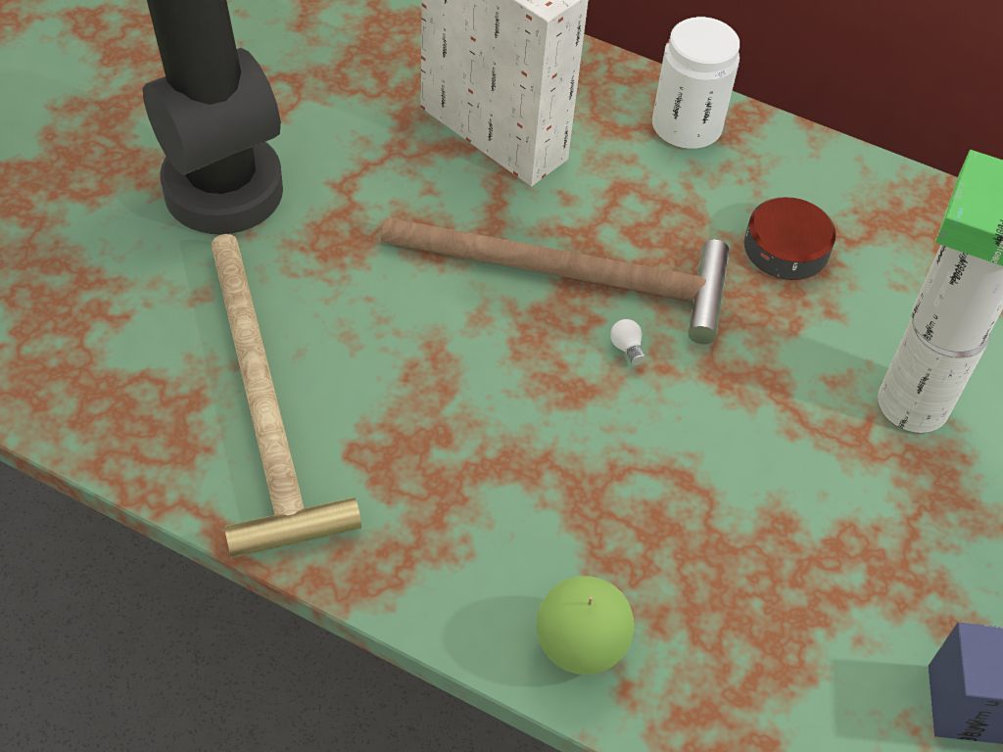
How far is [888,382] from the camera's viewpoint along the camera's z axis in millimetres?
1285

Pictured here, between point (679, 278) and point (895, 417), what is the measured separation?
9.36 inches

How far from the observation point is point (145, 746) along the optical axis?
1972 mm

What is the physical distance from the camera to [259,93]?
131.6cm

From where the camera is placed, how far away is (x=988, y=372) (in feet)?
4.42

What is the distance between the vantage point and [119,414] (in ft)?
4.16

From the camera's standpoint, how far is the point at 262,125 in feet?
4.36

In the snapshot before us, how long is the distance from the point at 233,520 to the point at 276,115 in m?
0.38

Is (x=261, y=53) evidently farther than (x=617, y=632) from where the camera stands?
Yes

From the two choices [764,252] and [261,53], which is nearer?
[764,252]

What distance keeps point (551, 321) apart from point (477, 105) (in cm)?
24.7

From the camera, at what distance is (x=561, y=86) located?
4.524 ft

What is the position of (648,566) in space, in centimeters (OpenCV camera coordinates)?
(12.4, 16.0, 120.5)

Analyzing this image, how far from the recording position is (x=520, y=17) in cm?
131.0

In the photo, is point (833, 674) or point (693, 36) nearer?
point (833, 674)

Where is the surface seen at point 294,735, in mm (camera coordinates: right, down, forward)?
(-288, 500, 1992)

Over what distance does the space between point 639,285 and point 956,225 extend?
35.3cm
